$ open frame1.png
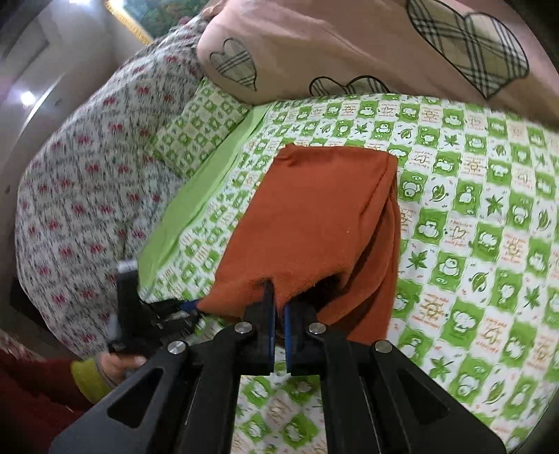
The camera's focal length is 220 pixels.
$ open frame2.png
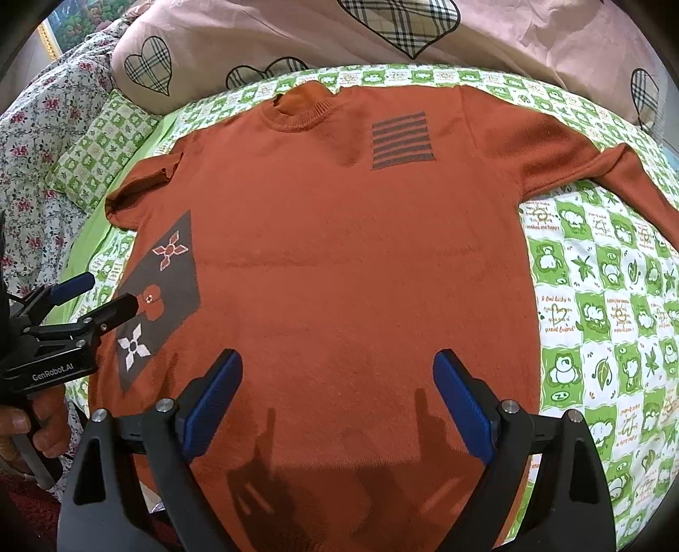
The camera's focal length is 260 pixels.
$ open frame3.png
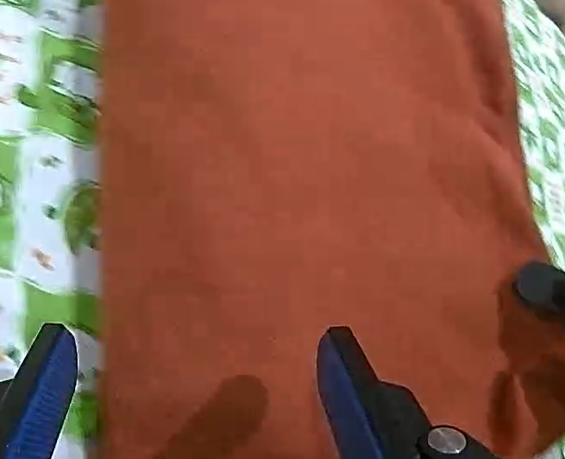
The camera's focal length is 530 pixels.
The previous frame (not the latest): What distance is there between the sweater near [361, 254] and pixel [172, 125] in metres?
0.596 m

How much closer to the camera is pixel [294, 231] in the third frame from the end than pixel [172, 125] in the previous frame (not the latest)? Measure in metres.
0.190 m

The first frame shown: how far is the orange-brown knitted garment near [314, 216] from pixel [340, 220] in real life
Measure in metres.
0.036 m

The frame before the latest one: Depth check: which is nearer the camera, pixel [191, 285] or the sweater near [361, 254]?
the sweater near [361, 254]

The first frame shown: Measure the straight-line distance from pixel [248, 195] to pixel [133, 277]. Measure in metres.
0.282 m

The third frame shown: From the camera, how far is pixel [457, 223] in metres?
0.249 m

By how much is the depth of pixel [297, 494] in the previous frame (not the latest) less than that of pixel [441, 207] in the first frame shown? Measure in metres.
0.069 m

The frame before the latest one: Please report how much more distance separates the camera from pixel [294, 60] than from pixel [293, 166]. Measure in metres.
0.083 m

